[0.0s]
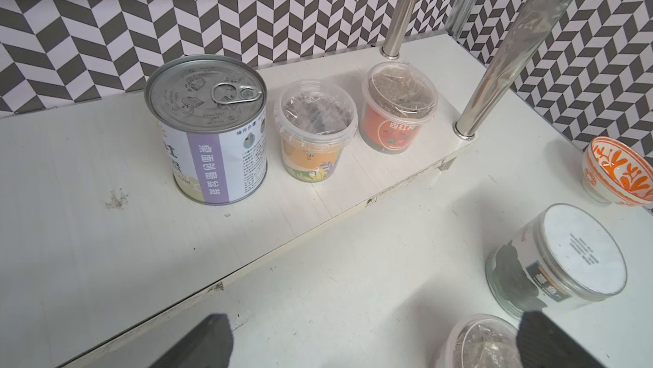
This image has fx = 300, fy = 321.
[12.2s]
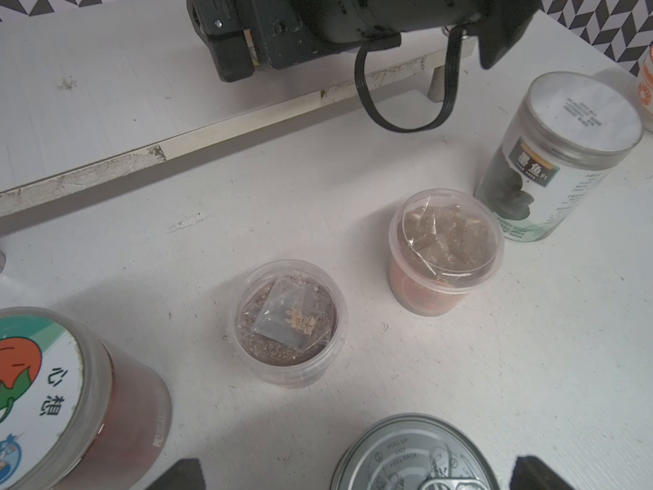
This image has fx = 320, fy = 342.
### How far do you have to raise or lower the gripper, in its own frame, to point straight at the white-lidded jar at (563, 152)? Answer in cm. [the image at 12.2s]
up 6 cm

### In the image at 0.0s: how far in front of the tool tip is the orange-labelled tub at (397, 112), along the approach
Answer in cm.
approx. 21 cm

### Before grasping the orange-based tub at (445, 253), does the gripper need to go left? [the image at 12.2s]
no

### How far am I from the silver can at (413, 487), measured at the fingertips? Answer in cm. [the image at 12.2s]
approx. 7 cm

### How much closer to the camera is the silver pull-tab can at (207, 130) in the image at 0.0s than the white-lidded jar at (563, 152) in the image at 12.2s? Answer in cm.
4 cm

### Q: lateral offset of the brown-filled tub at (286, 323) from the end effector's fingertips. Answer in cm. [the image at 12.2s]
left 3 cm

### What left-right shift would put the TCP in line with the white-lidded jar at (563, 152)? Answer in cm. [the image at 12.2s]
right 15 cm

